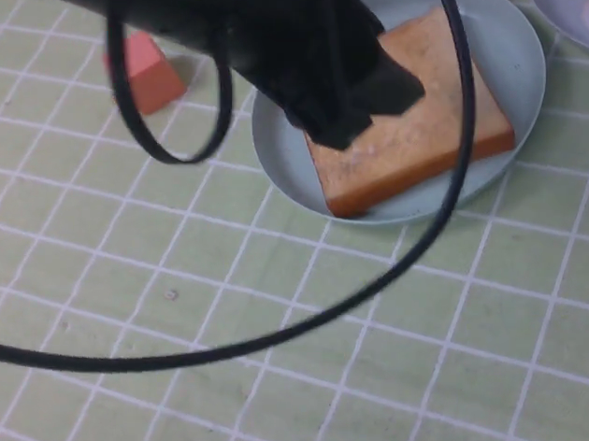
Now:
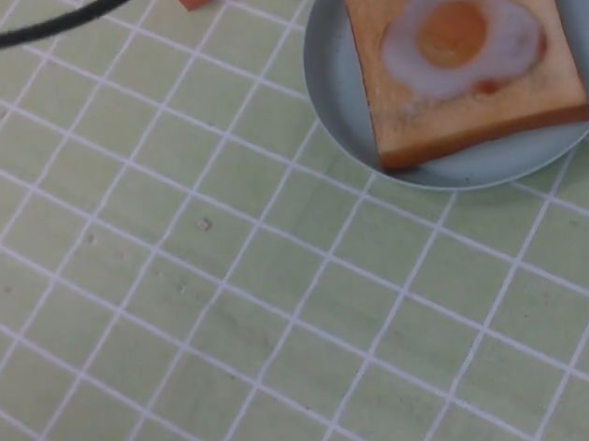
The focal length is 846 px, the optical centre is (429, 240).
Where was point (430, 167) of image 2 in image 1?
[379, 210]
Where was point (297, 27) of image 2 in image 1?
[245, 114]
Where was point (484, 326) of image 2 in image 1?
[446, 341]
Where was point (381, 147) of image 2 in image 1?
[329, 195]
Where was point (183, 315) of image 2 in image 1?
[158, 380]
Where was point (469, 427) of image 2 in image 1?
[444, 436]
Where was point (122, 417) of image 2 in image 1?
out of view
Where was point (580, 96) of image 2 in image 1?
[503, 127]
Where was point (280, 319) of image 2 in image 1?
[252, 368]
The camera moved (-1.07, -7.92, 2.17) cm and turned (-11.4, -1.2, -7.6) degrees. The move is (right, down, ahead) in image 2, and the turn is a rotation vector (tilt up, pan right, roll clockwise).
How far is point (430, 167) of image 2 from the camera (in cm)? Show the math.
Match in image 1: (379, 210)
Lens distortion: small
With the camera's turn undone = (379, 210) rotated by (11.4, 1.2, 7.6) degrees = (412, 33)
Disparity in y = 33 − 167 = -134 px
Pixels from centre = 33 − 240 = -207 px
Depth = (focal length × move down − pixels from centre × move ahead) ÷ disparity = (846 × (-7.92) − (-207) × 2.17) ÷ (-134) = (-6700.32 − (-449.19)) ÷ (-134) = -6251.13 ÷ (-134) = 46.7 cm
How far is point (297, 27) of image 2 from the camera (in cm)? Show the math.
Match in image 1: (245, 114)
Lens distortion: small
With the camera's turn undone = (245, 114) rotated by (11.4, 1.2, 7.6) degrees = (285, -88)
Disparity in y = -88 − 27 = -115 px
Pixels from centre = -88 − 240 = -328 px
Depth = (focal length × move down − pixels from centre × move ahead) ÷ disparity = (846 × (-7.92) − (-328) × 2.17) ÷ (-115) = (-6700.32 − (-711.76)) ÷ (-115) = -5988.56 ÷ (-115) = 52.1 cm
